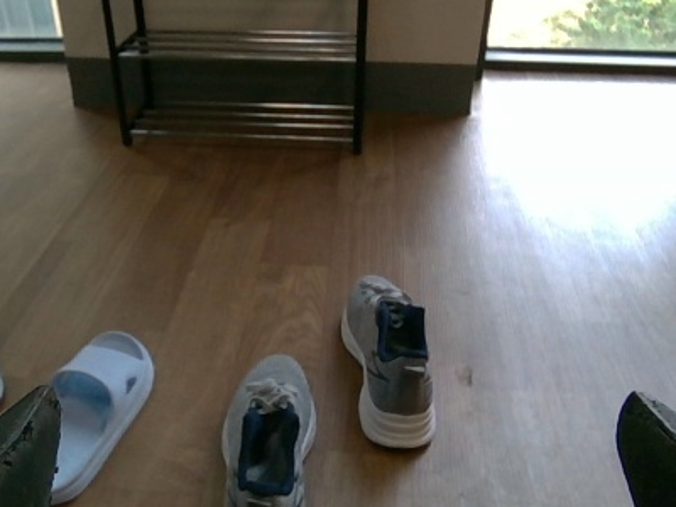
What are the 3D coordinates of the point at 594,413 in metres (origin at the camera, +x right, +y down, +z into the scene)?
(0.301, 0.189, 0.817)

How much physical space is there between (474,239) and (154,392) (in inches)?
23.44

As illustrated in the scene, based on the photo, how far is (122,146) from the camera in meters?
1.432

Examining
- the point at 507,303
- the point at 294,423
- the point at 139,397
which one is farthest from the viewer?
the point at 507,303

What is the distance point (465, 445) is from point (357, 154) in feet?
2.609

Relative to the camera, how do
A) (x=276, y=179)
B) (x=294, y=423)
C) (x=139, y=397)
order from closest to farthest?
(x=294, y=423) < (x=139, y=397) < (x=276, y=179)

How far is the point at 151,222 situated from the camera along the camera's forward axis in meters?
1.156

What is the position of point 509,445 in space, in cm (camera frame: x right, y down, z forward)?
(19.1, 21.5, 76.9)

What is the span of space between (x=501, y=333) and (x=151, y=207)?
0.652 metres

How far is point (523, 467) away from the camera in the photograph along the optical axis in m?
0.746

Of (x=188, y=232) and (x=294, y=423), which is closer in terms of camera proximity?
(x=294, y=423)

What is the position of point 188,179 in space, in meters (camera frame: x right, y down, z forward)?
(-0.294, -0.144, 1.304)

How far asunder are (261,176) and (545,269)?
562 millimetres

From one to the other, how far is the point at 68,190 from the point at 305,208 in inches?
18.05

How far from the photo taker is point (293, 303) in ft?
3.181

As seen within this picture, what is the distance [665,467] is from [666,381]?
85.9 cm

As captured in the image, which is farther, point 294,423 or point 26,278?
point 26,278

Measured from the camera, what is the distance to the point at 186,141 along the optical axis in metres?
1.468

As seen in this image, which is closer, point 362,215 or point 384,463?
point 384,463

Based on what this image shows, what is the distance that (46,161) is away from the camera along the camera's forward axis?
1.353m

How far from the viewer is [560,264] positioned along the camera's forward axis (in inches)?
42.84

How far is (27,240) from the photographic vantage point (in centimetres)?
108.6

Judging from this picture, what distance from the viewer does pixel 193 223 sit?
45.48 inches
